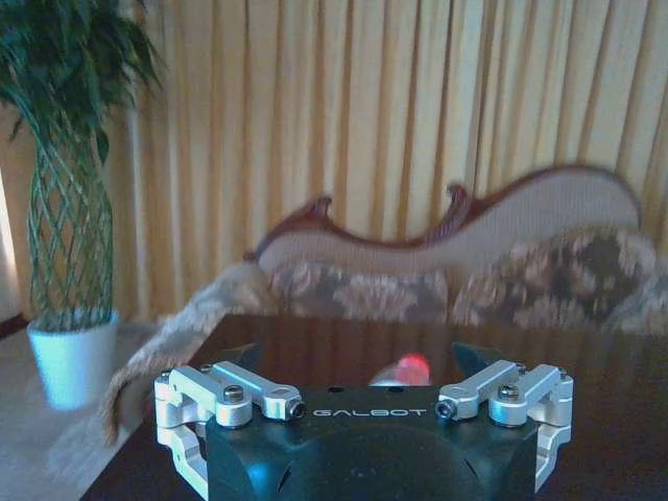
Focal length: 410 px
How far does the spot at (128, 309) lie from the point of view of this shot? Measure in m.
approx. 2.36 metres
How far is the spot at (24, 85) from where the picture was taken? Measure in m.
approx. 1.41 metres
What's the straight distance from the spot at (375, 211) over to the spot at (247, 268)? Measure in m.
approx. 0.87 metres
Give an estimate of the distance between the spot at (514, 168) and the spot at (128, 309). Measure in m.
approx. 2.31 metres
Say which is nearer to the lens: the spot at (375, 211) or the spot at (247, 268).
the spot at (247, 268)
